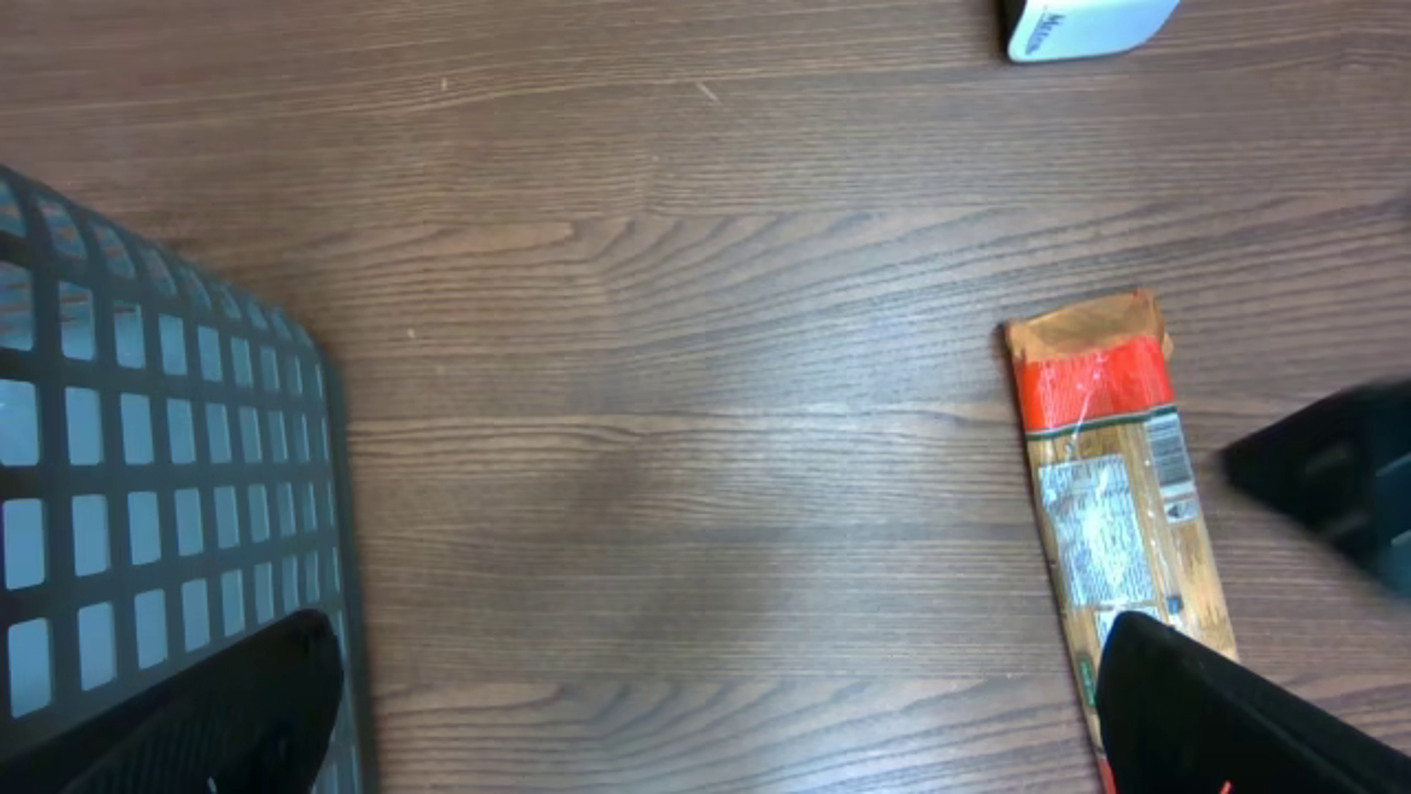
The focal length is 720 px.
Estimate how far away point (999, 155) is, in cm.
44.3
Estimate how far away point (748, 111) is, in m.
0.455
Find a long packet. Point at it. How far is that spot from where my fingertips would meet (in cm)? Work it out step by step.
Where the fingertips would meet: pixel (699, 653), depth ≈ 9.5 cm
Long packet: pixel (1125, 532), depth ≈ 40.2 cm
Ahead = object depth − fingertip depth = 40.2 − 9.5 = 30.7 cm
Right of the fingertips ≈ 23.8 cm
Down from the fingertips ≈ 4.2 cm
Total distance = √(ahead² + right² + down²) = √(30.7² + 23.8² + 4.2²) = 39.1 cm
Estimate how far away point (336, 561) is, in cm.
40.6
